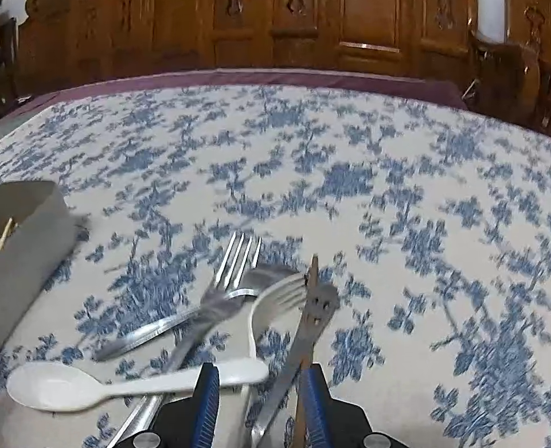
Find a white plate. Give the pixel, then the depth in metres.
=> I don't see a white plate.
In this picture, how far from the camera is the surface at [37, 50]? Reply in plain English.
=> Seen from the camera, the surface at [37, 50] lies at a depth of 1.388 m.
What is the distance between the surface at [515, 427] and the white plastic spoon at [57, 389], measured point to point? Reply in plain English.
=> The direct distance between the surface at [515, 427] and the white plastic spoon at [57, 389] works out to 0.265 m.
